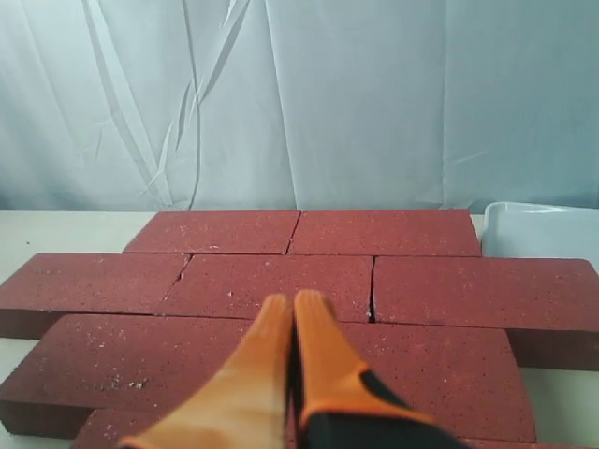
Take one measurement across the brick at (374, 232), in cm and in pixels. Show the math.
True size ≈ 23.5 cm
Edges: (295, 232), (474, 232)
Size in the image = 474 − 295 = 179 px
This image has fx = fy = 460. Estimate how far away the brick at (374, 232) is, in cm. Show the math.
Distance = focal length × true size ÷ size in the image = 460 × 23.5 ÷ 179 = 60.4 cm
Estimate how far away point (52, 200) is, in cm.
93.3
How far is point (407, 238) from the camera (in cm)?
59.9
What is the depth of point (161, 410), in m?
0.401
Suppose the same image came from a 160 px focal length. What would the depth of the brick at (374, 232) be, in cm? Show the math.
Distance = focal length × true size ÷ size in the image = 160 × 23.5 ÷ 179 = 21.0 cm
